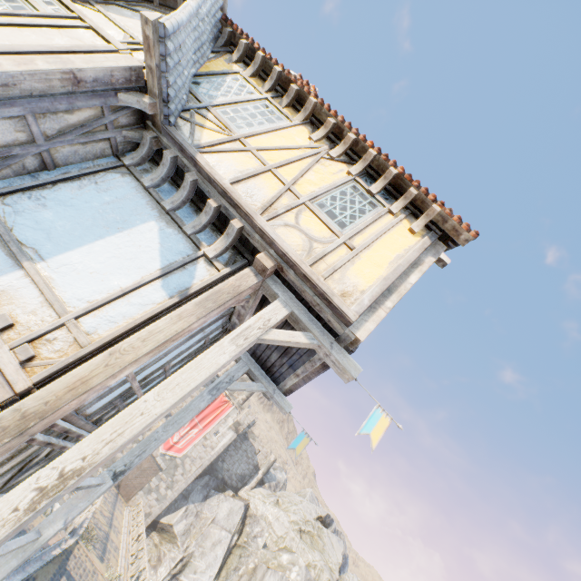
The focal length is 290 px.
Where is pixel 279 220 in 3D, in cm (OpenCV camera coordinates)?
(-16, -101, 417)

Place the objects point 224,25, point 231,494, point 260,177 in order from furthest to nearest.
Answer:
point 231,494, point 224,25, point 260,177

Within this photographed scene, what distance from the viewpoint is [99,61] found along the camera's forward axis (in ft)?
12.4

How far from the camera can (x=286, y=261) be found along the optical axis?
392 cm

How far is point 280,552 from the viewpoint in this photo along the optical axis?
3006 centimetres

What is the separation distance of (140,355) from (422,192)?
5.04m

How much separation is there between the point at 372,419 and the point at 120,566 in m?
21.0

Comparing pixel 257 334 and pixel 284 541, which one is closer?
pixel 257 334

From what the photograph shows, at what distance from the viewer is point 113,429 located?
2.65 meters

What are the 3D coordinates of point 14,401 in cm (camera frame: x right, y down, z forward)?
(-252, 102, 265)

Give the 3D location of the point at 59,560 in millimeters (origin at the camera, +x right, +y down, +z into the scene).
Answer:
(-9562, 11178, 12023)

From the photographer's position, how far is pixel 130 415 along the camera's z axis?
275cm

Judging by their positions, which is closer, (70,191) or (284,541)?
(70,191)

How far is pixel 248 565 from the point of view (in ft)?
95.9

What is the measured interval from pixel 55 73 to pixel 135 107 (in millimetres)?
906

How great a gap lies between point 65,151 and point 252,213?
2.73 metres

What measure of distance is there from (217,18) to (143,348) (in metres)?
6.72

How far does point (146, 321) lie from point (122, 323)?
252 millimetres

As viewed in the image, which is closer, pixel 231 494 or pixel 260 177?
pixel 260 177

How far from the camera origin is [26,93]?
3357mm

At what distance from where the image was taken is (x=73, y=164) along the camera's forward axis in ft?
13.8

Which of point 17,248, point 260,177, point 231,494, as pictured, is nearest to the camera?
point 17,248

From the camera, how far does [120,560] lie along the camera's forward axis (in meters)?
16.5
